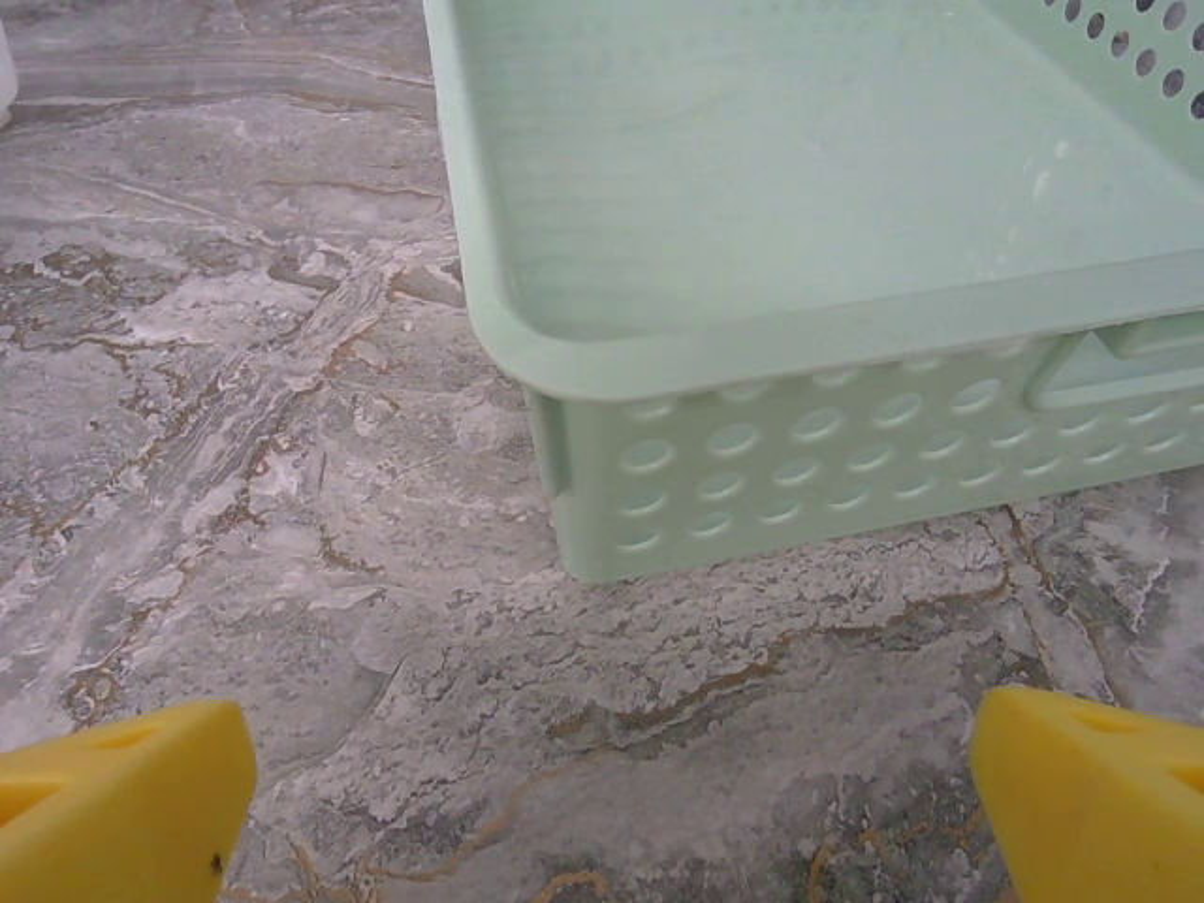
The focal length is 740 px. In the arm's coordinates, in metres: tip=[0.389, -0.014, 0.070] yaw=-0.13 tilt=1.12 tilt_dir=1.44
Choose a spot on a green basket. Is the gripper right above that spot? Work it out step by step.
Green basket: pixel (791, 339)
Going straight down, the gripper lands at: (612, 827)
Error right in the image ≈ 0.023 m
Error up in the image ≈ 0.038 m
Image right, in the arm's axes = (cos(yaw), sin(yaw)) = (cos(-0.13), sin(-0.13)) = (0.992, -0.130)
Image up, in the arm's axes = (-sin(yaw), cos(yaw)) = (0.130, 0.992)
Move = error right × image right + error up × image up = 0.023 × (0.992, -0.130) + 0.038 × (0.130, 0.992) = (0.028, 0.035) m
Target = tip + move = (0.389, -0.014) + (0.028, 0.035) = (0.417, 0.021) m
Distance to move = √(0.028² + 0.035²) = 0.045 m
Lined up (within 0.02 m)? 0.045 ≥ 0.02, so no
